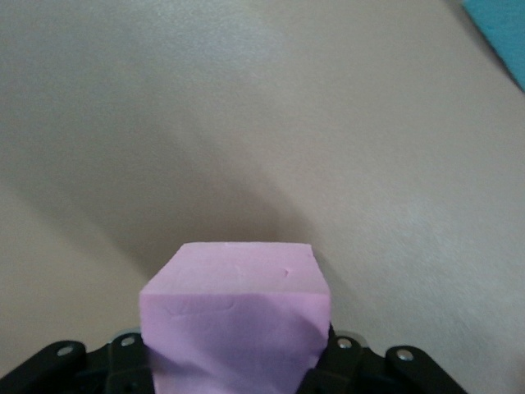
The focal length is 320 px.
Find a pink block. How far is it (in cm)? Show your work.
Location: (235, 312)
Endpoints: (141, 318), (330, 318)
Span in pixels = 330 - 141 = 189 px
Physical span ≈ 6.5 cm
Distance from the camera = focal length × physical span / span in pixels = 320 × 6.5 / 189 = 11.0 cm
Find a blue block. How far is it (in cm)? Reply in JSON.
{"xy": [500, 18], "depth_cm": 14.6}
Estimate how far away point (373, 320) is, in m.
0.191
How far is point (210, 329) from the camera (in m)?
0.107
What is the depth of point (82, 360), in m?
0.104
